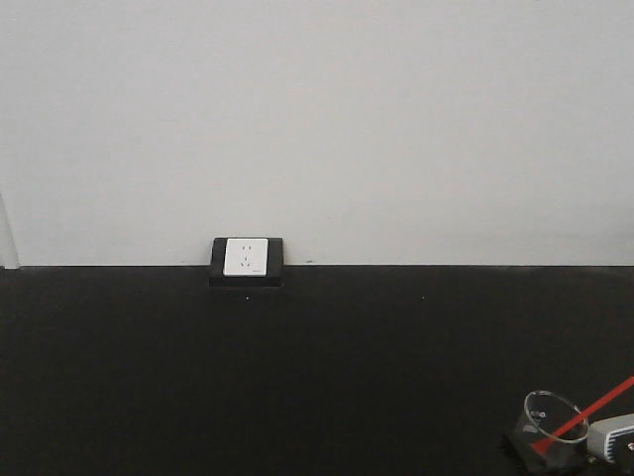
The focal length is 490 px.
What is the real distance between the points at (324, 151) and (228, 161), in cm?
19.3
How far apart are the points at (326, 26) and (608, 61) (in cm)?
52.2
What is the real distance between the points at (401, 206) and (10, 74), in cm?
78.7
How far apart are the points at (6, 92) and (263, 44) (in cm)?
48.9
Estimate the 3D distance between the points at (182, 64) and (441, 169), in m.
0.538
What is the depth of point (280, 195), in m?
1.009
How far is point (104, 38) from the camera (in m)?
0.878
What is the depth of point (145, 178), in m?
0.994
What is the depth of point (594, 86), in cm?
92.2
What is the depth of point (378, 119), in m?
0.944
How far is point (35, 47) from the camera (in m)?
0.875
